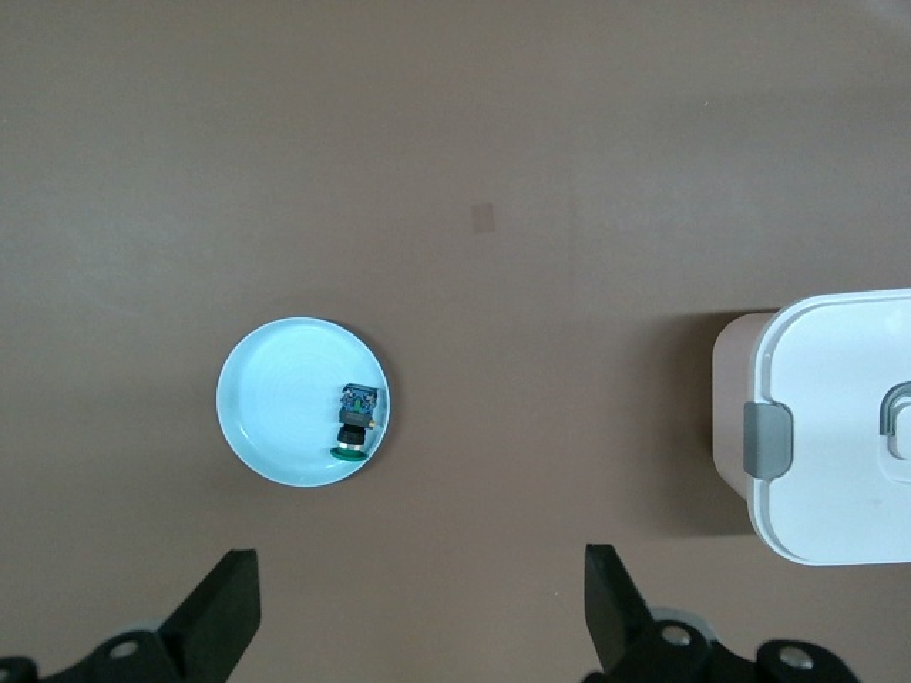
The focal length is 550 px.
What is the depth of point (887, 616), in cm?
63.9
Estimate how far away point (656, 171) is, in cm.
58.5
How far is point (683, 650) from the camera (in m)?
0.10
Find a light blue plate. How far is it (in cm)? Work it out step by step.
Pixel: (305, 397)
Opposite edges: (217, 402), (390, 402)
Size in pixels = 390 − 217 = 173 px
Actual size ≈ 18.6 cm
Distance = focal length × actual size / size in pixels = 550 × 18.6 / 173 = 59.1 cm
